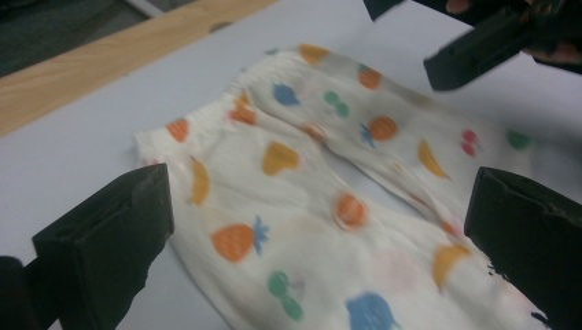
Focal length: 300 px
Measured in 3D, the distance from the point at (225, 200) to the point at (498, 226) is 6.7 inches.
The real-world distance between the point at (326, 234) and the point at (148, 81) is approximately 8.4 inches.
Of the point at (225, 200) and the point at (487, 195), the one in front from the camera's view is the point at (487, 195).
Of the point at (199, 297) and the point at (148, 81), the more distant from the viewpoint is the point at (148, 81).
Looking through the camera, the point at (498, 226) is about 2.9 inches away.
The distance between the lens and the point at (326, 234) is 7.8 inches.
